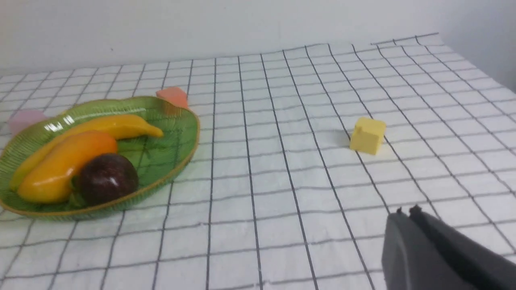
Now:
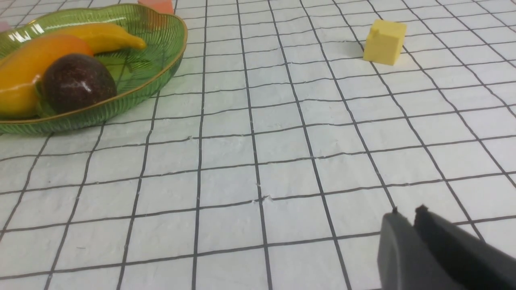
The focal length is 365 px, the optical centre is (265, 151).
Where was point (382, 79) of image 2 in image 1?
[366, 168]
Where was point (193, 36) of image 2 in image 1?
[203, 122]
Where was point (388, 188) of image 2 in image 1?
[370, 274]
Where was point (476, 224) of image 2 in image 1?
out of view
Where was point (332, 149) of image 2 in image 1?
[322, 235]
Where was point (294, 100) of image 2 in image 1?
[290, 187]
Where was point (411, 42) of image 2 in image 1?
[392, 132]
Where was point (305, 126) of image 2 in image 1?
[300, 213]
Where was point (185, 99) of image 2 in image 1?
[196, 185]
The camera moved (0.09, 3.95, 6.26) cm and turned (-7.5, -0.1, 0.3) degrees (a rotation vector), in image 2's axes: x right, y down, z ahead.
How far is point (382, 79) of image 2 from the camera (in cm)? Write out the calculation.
Match in image 1: (366, 168)
Lens distortion: small
Without the rotation = (366, 168) rotated by (7.5, 0.1, -0.3) degrees = (367, 120)
Parallax in y = 120 − 79 = 41 px
Pixels from centre = 120 − 151 = -31 px
Depth = (focal length × move down − pixels from centre × move ahead) ÷ parallax = (365 × 3.95 − (-31) × 6.26) ÷ 41 = (1441.75 − (-194.06)) ÷ 41 = 1635.81 ÷ 41 = 39.9 cm
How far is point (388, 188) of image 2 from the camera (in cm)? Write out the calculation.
Match in image 1: (370, 274)
Lens distortion: small
Without the rotation = (370, 274) rotated by (7.5, 0.1, -0.3) degrees = (368, 222)
Parallax in y = 222 − 188 = 34 px
Pixels from centre = 222 − 151 = 71 px
Depth = (focal length × move down − pixels from centre × move ahead) ÷ parallax = (365 × 3.95 − 71 × 6.26) ÷ 34 = (1441.75 − 444.46) ÷ 34 = 997.29 ÷ 34 = 29.3 cm
